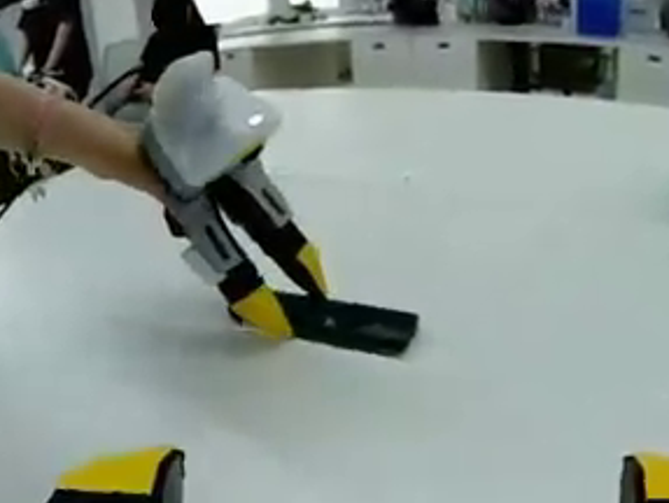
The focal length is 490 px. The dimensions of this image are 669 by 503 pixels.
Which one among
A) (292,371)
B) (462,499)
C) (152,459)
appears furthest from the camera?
(292,371)

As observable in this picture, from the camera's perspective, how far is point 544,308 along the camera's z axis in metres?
0.36

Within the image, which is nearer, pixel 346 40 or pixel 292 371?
pixel 292 371

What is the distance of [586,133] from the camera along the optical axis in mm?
724

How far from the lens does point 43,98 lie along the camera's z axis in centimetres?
29.5

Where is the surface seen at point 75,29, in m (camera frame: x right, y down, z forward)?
(-1.306, -1.049, 2.000)

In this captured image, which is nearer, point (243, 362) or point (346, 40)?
point (243, 362)

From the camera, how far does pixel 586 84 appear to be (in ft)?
9.39

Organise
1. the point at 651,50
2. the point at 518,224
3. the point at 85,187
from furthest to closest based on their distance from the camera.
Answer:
1. the point at 651,50
2. the point at 85,187
3. the point at 518,224

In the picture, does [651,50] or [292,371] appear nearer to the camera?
[292,371]

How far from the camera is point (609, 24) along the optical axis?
2.34 metres

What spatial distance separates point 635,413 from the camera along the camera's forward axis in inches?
10.02

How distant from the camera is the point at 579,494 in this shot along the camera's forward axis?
21.7 cm

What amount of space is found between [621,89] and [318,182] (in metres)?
2.27

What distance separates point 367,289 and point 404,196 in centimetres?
19.5

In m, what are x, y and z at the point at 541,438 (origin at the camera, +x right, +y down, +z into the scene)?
(0.118, 0.113, 0.257)

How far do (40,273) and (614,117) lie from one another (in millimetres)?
970

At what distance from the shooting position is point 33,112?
0.952 ft

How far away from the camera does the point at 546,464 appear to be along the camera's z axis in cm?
24.0

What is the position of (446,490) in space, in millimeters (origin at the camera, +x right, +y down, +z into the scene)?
(57, 131, 240)

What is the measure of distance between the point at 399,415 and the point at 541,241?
25.2 centimetres

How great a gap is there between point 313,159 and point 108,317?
0.41m

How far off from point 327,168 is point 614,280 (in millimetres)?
424
